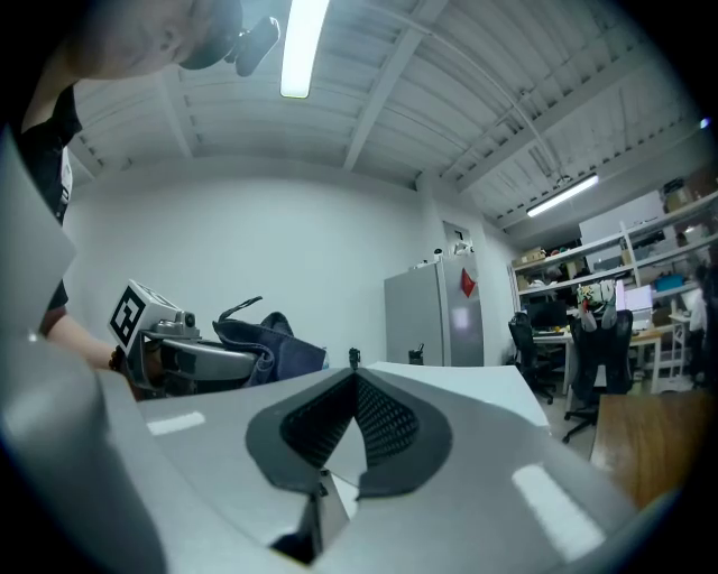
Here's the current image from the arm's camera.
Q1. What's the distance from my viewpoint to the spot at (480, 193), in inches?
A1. About 82.4 in

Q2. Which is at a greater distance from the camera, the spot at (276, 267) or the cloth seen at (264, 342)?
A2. The spot at (276, 267)

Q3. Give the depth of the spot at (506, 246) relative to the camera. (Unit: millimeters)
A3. About 2619 mm

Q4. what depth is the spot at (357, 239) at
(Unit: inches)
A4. About 58.3 in

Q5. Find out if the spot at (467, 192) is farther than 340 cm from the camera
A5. No

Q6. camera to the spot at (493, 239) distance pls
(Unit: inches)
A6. About 95.4 in

